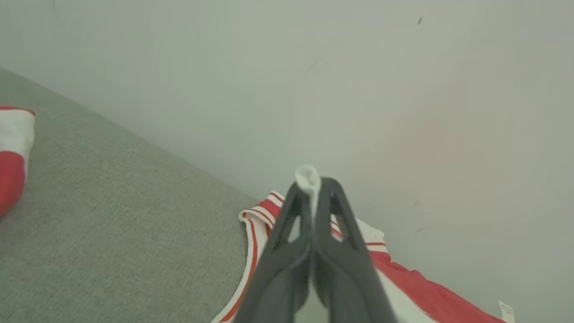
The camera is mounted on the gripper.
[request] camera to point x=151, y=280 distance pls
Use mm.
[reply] Roughly 239 mm.
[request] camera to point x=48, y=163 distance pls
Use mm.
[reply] Roughly 284 mm.
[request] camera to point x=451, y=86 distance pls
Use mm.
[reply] Roughly 501 mm.
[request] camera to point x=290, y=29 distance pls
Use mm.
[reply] Roughly 497 mm.
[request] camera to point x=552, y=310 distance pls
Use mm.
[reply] Roughly 605 mm.
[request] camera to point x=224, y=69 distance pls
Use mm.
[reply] Roughly 521 mm.
